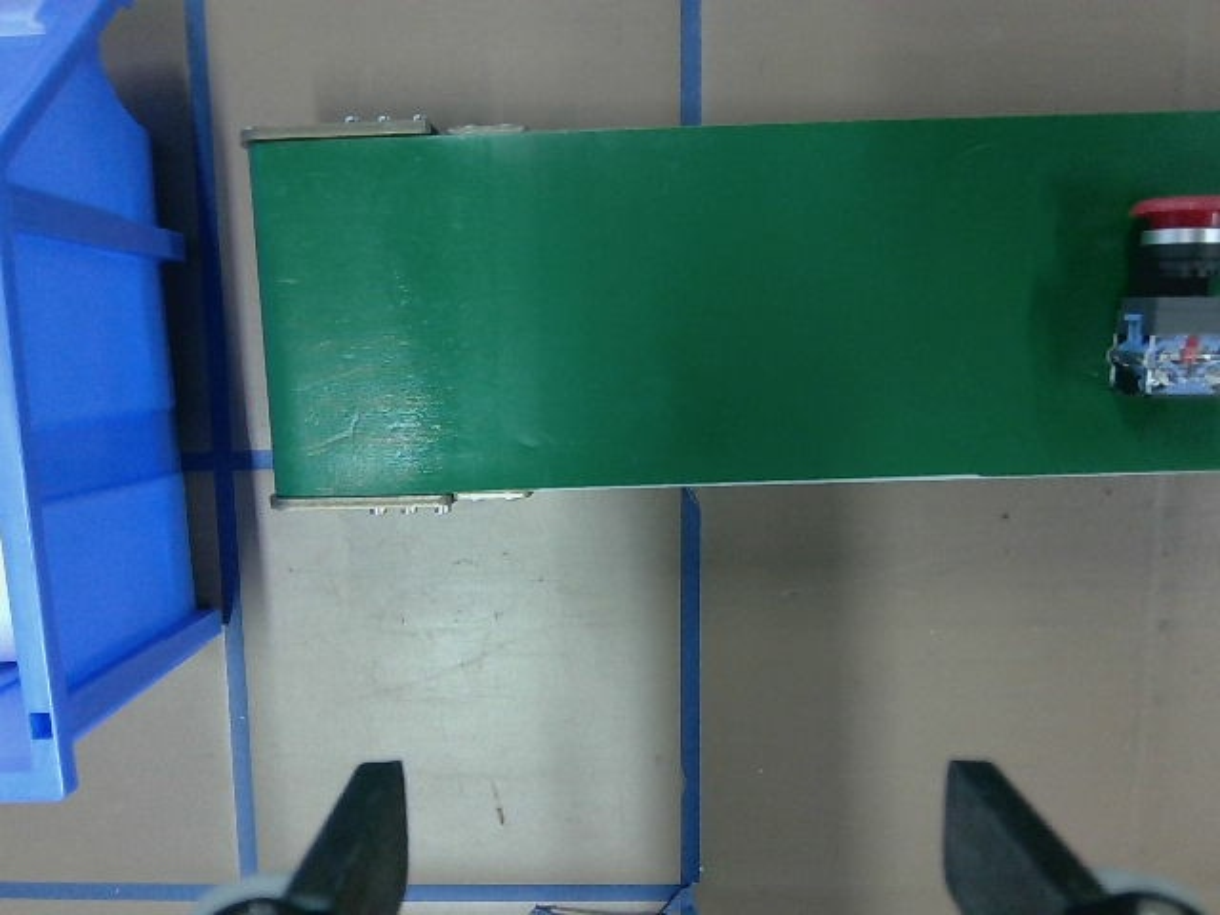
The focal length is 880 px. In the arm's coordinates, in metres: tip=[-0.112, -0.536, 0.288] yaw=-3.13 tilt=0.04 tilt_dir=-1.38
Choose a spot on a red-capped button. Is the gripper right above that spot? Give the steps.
Red-capped button: at (1163, 210)
Where the gripper would land: (648, 530)
Gap right in the picture ≈ 0.212 m
Gap up in the picture ≈ 0.140 m
Picture right, in the arm's axes = (cos(yaw), sin(yaw)) = (cos(-3.13), sin(-3.13)) = (-1.000, -0.012)
Picture up, in the arm's axes = (-sin(yaw), cos(yaw)) = (0.012, -1.000)
Move = gap right × picture right + gap up × picture up = 0.212 × (-1.000, -0.012) + 0.140 × (0.012, -1.000) = (-0.210, -0.143) m
Target = tip + move = (-0.112, -0.536) + (-0.210, -0.143) = (-0.322, -0.679) m
Length of the move = √((-0.210)² + (-0.143)²) = 0.254 m
Lined up (within 0.02 m)? 0.254 ≥ 0.02, so no
